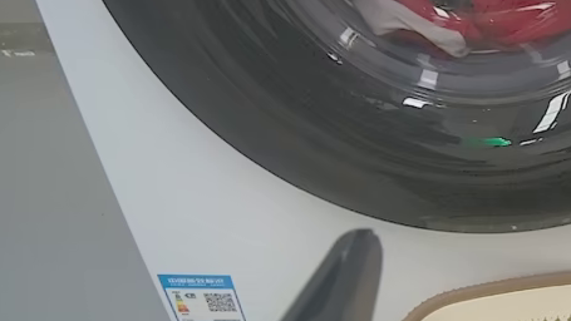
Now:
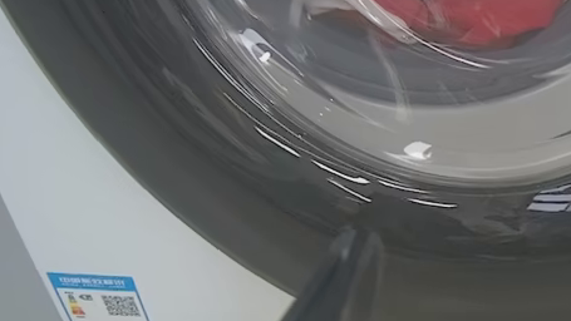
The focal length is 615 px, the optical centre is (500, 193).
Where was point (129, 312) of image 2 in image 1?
[227, 308]
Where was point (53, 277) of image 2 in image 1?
[163, 279]
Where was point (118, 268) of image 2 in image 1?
[218, 268]
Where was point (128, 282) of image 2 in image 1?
[227, 280]
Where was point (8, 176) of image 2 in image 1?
[125, 189]
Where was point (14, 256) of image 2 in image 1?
[118, 269]
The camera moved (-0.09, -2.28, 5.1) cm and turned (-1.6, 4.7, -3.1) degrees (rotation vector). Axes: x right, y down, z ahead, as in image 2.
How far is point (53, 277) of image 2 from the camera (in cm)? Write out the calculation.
In image 1: (163, 279)
Lens distortion: too large to triangulate
Depth by eye ≈ 48.7 cm
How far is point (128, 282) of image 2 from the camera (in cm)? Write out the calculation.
In image 1: (227, 280)
Lens distortion: small
Without the rotation = (227, 280) rotated by (1.6, -4.7, 3.1) degrees = (161, 249)
Disparity in x = 161 - 128 = 33 px
Pixels from centre = 161 - 500 = -339 px
Depth = (focal length · move right - pixels from centre · move ahead) / disparity = (615 · (-0.09) - (-339) · 5.1) / 33 = (-55.35 - (-1728.9)) / 33 = 1673.55 / 33 = 50.7 cm
